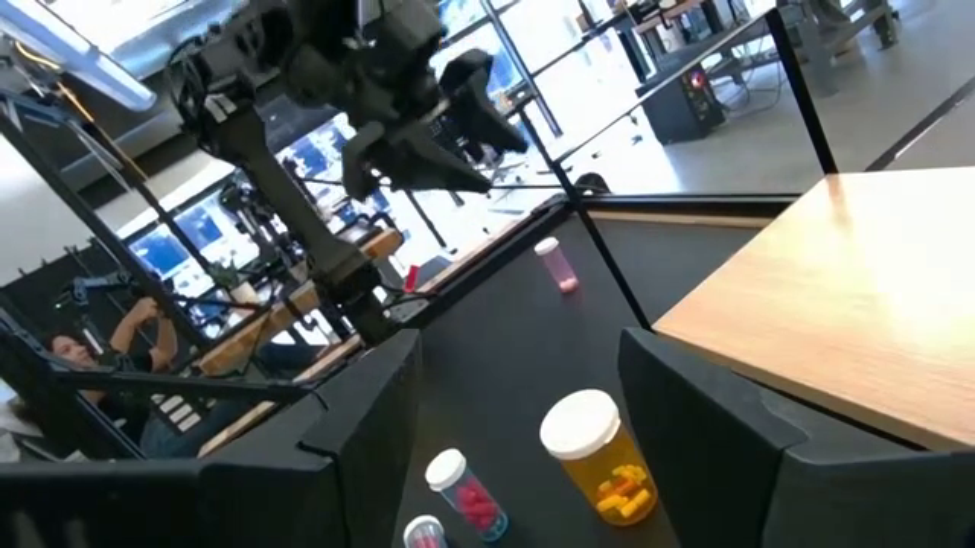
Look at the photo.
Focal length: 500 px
If you ran a tape measure from the lens to each object, which of the pink bottle at (546, 250) or the white cap at (581, 423) would give the larger reading? Answer: the pink bottle
Consider two claims. First: the white cap at (581, 423) is farther from the lens than the pink bottle at (546, 250). Second: the pink bottle at (546, 250) is farther from the lens than the white cap at (581, 423). Which one is correct, the first claim or the second claim? Answer: the second claim
